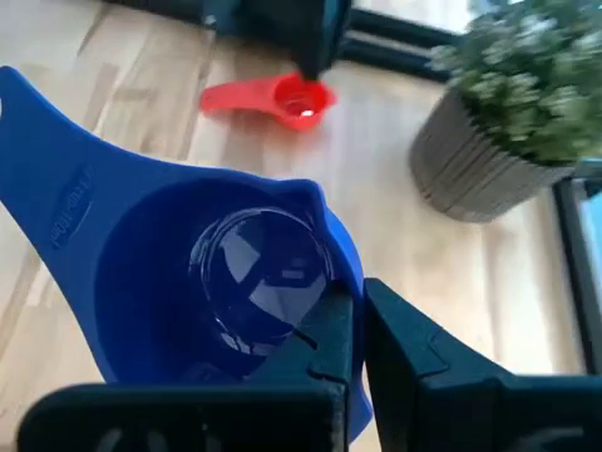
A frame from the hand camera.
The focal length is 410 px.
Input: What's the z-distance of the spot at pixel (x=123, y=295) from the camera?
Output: 12.0 centimeters
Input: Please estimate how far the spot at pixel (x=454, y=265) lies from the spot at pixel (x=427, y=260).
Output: 3.0 centimeters
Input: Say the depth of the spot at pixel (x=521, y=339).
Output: 38.0 centimeters
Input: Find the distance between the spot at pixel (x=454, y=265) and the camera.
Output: 40.1 centimeters
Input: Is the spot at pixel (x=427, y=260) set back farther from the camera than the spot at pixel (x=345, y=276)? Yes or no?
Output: yes
